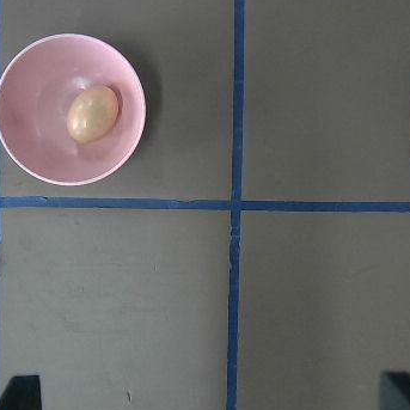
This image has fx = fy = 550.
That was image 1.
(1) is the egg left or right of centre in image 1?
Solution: left
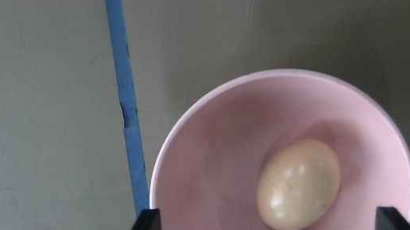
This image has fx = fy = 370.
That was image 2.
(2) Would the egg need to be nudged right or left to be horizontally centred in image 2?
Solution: left
